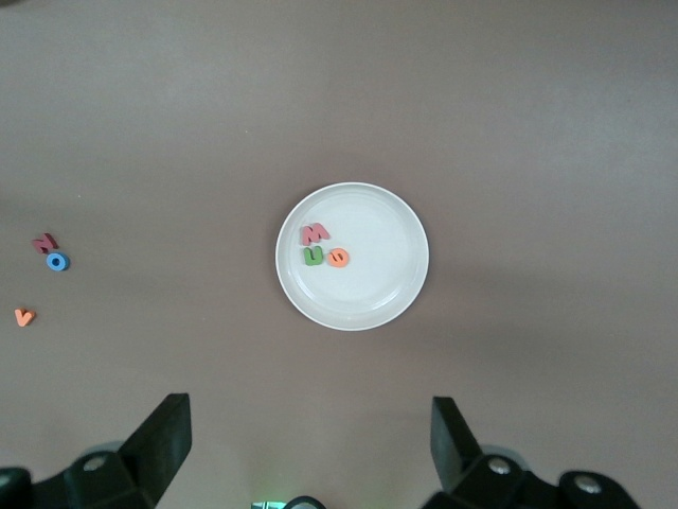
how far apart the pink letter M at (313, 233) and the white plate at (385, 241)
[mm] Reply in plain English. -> 96 mm
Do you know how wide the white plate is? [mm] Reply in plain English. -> 198 mm or so.
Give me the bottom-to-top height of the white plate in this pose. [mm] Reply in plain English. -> It stands 18 mm high.
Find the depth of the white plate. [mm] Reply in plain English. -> Roughly 546 mm.
